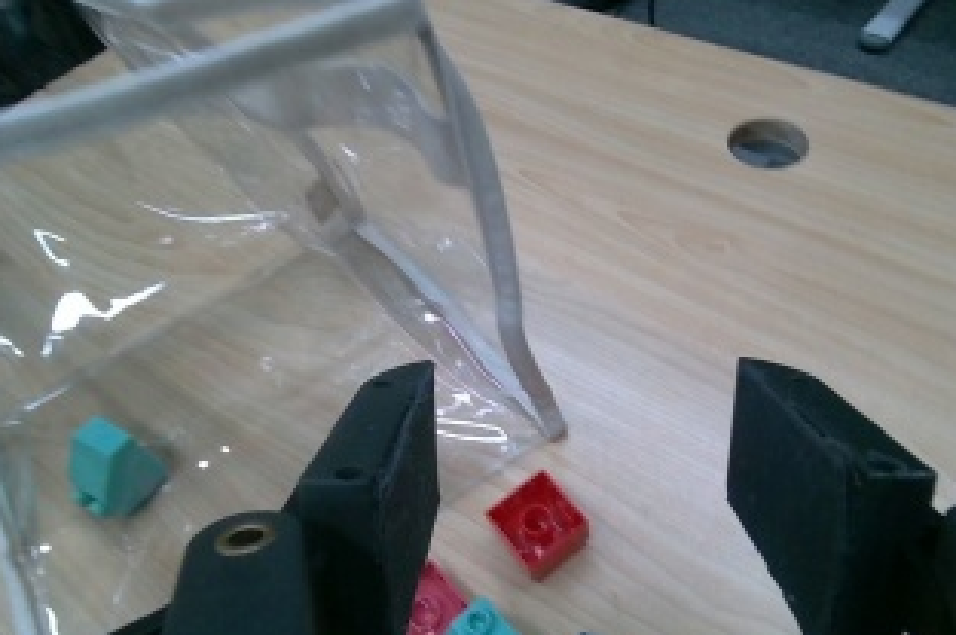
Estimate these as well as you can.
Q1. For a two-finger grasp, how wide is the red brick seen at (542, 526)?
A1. 3.2cm.

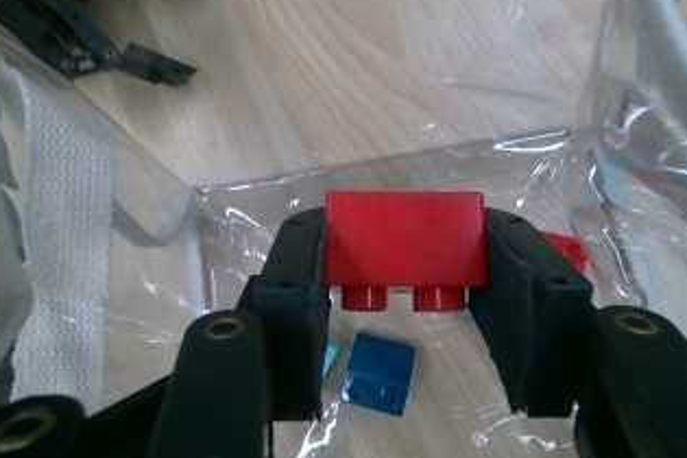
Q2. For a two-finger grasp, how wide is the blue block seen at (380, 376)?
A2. 3.1cm.

